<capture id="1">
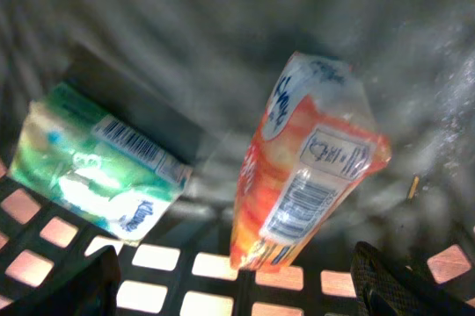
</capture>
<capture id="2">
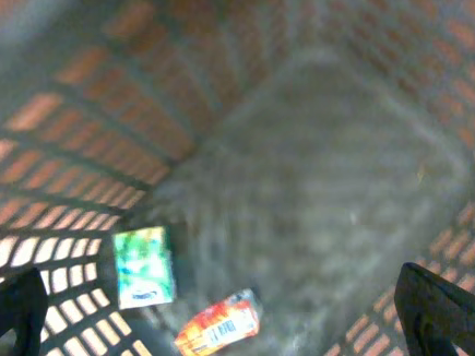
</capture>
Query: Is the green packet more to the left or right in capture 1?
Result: Left
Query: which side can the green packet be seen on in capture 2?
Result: Left
